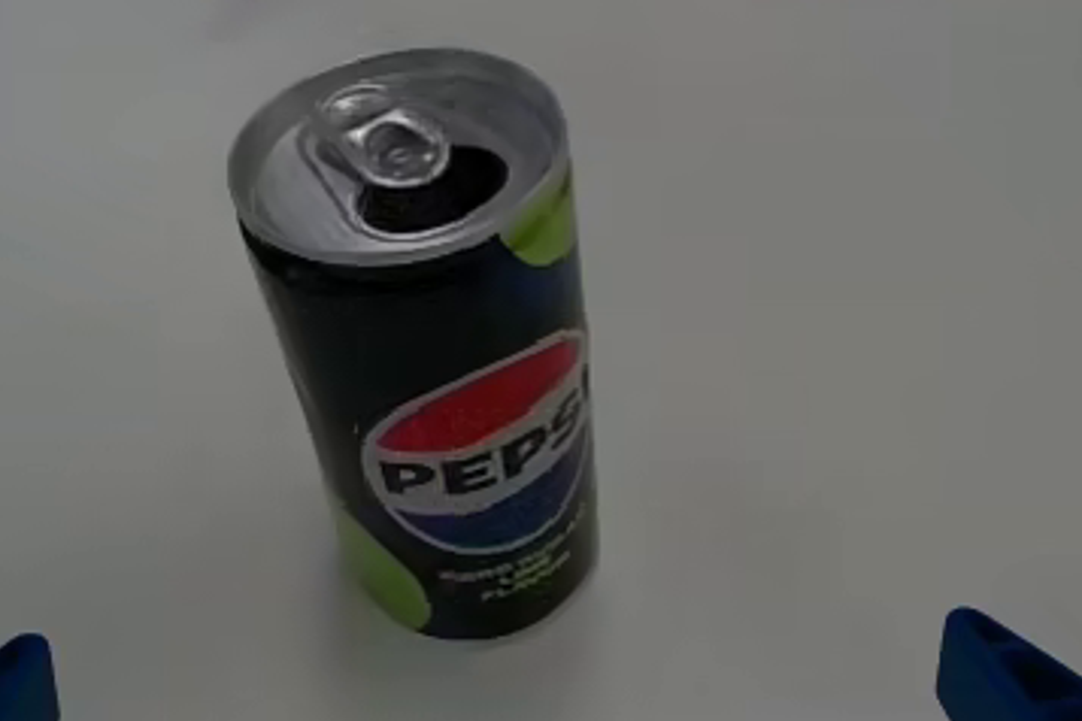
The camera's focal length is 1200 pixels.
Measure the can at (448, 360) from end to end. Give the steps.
True span ~ 11.0 cm
Edges: (373, 57), (516, 630)
Span in the image = sqrt((516 - 373)**2 + (630 - 57)**2) = 591 px
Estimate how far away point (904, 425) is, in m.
0.261
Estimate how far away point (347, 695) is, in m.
0.225
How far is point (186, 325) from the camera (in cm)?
30.2
